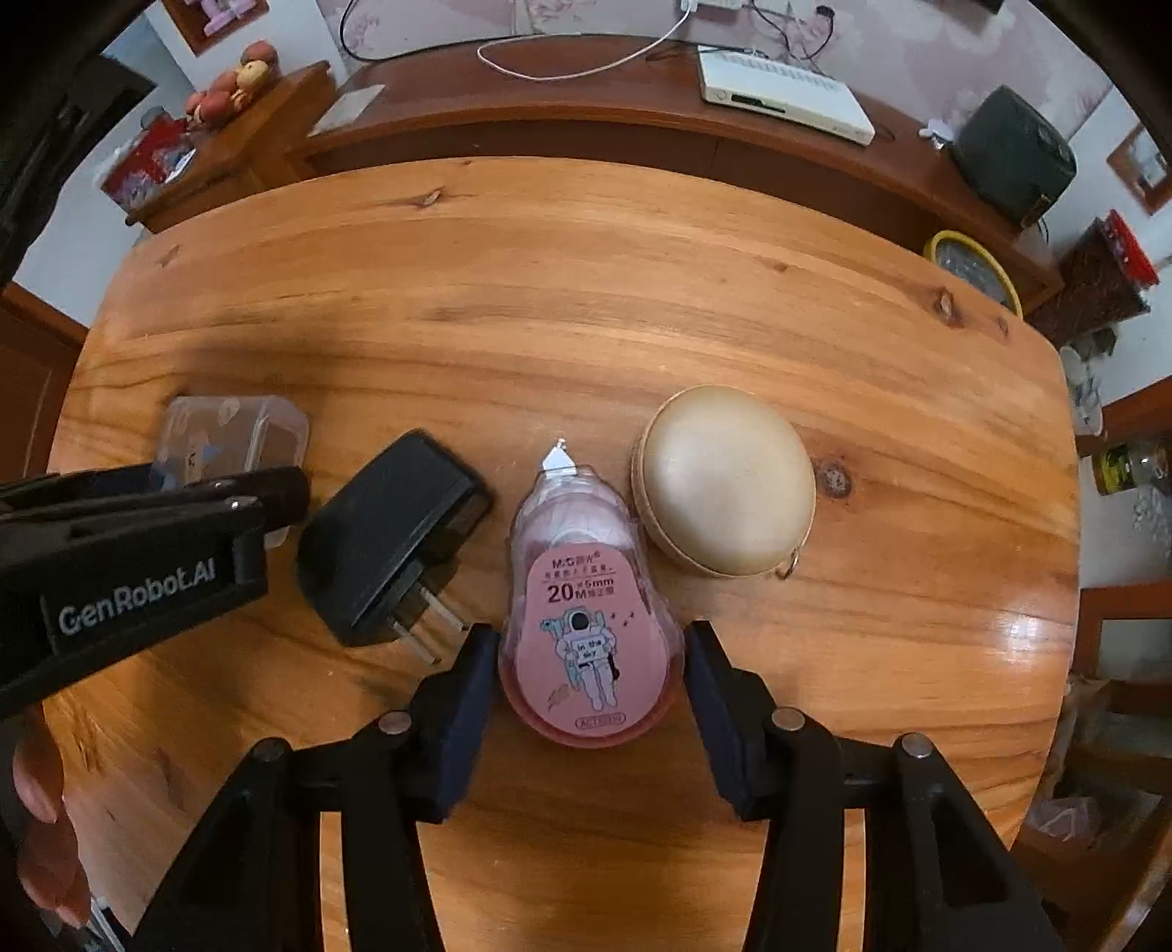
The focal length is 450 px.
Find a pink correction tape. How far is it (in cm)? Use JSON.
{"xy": [592, 652], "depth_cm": 10.0}
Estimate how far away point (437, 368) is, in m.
0.13
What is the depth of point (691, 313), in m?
0.14
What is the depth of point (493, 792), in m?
0.12
